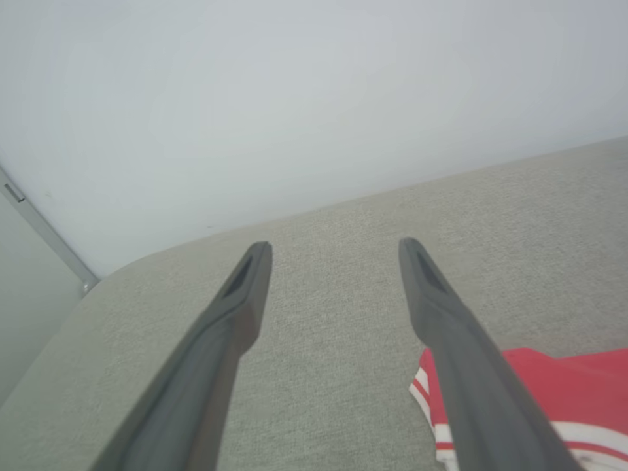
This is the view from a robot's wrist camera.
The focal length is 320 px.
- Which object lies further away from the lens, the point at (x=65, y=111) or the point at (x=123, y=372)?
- the point at (x=65, y=111)
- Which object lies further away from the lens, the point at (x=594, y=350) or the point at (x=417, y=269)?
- the point at (x=594, y=350)
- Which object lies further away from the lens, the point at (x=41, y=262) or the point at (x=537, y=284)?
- the point at (x=41, y=262)
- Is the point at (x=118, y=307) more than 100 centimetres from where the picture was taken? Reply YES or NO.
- NO
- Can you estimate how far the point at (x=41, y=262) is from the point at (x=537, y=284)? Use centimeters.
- 77.5 centimetres
